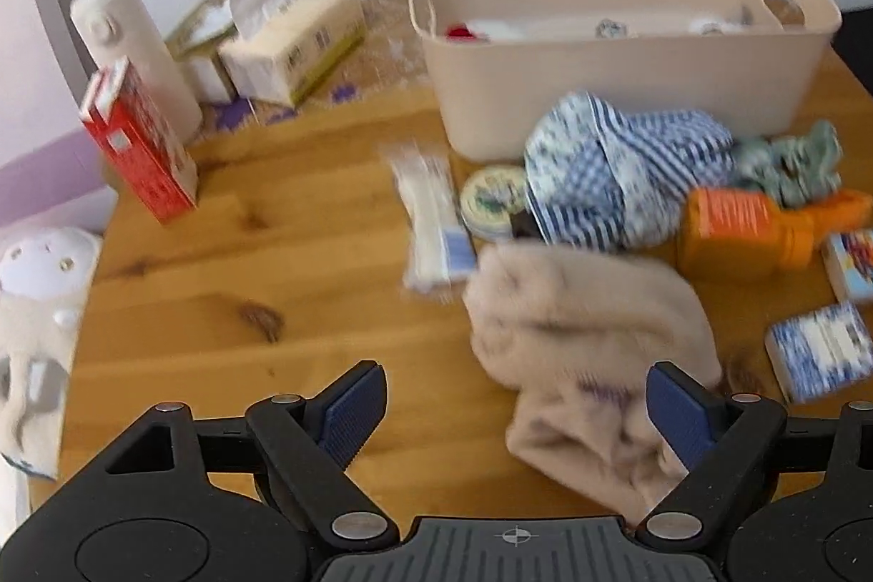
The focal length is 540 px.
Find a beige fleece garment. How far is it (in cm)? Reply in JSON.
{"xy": [573, 328], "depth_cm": 24.0}
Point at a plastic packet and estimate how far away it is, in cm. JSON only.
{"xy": [441, 254], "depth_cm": 32.6}
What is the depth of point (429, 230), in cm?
33.4
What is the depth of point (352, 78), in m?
0.466
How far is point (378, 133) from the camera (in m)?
0.418
